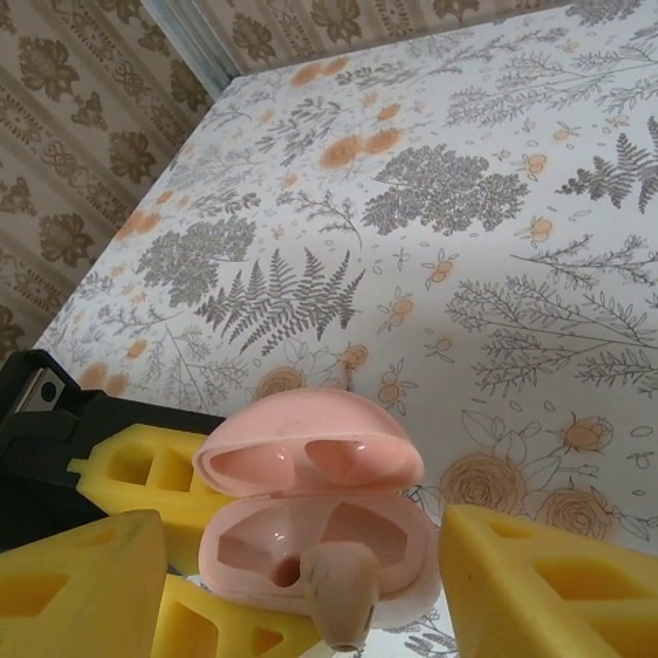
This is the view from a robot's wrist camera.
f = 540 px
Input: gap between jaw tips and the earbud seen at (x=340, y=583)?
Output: Measured at the fingertips, my distance to the earbud seen at (x=340, y=583) is 1.1 cm.
